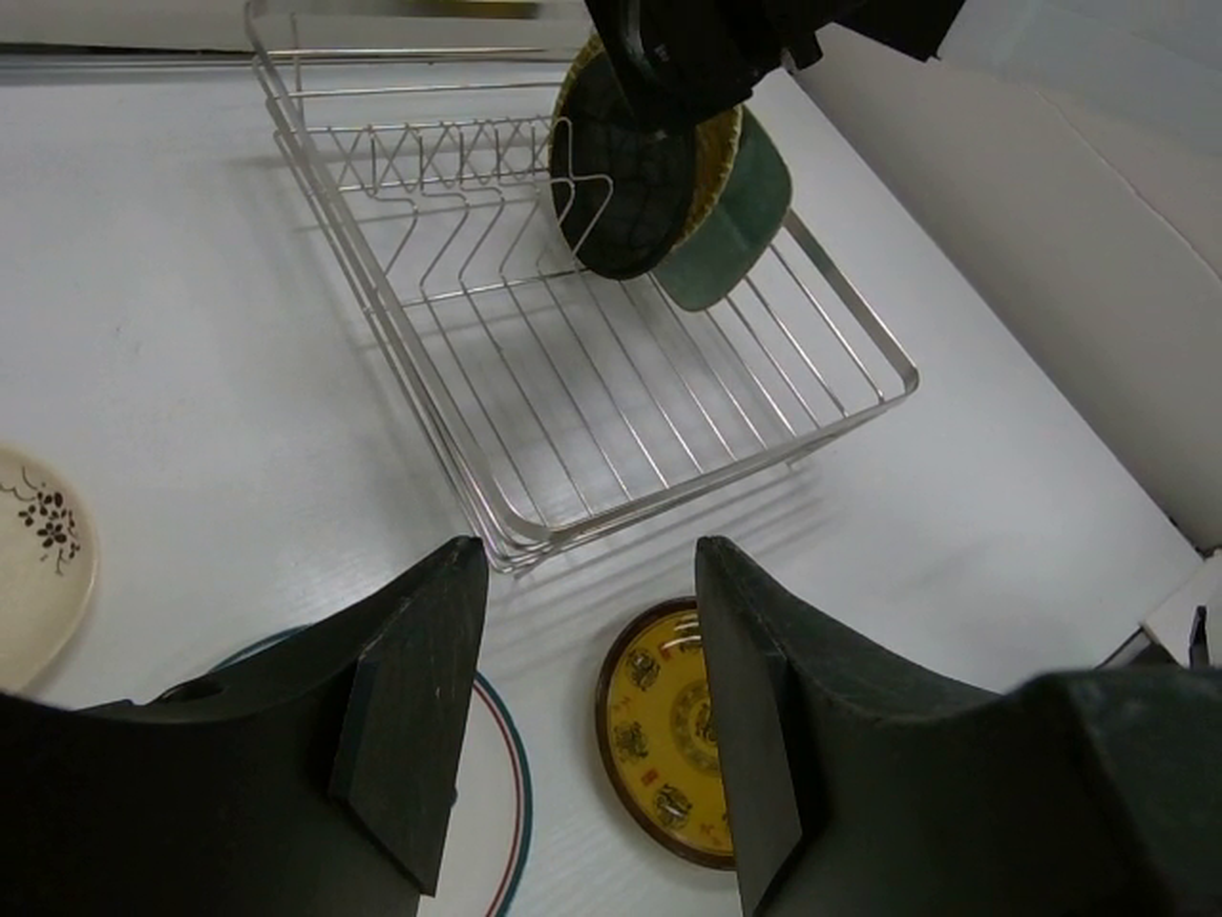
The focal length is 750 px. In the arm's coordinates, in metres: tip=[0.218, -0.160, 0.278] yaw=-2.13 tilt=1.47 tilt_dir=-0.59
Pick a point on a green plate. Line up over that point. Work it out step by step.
Green plate: at (743, 213)
Where the gripper would land: (426, 790)
Error right in the picture ~ 0.149 m
Error up in the picture ~ 0.350 m
Picture right, in the arm's axes = (cos(yaw), sin(yaw)) = (cos(-2.13), sin(-2.13)) = (-0.531, -0.848)
Picture up, in the arm's axes = (-sin(yaw), cos(yaw)) = (0.848, -0.531)
Move = error right * picture right + error up * picture up = 0.149 * (-0.531, -0.848) + 0.350 * (0.848, -0.531) = (0.218, -0.312) m
Target = tip + move = (0.218, -0.160) + (0.218, -0.312) = (0.436, -0.472) m
Length of the move = sqrt(0.218**2 + (-0.312)**2) = 0.381 m
Lined up before the move (within 0.02 m)? 0.381 >= 0.02, so no
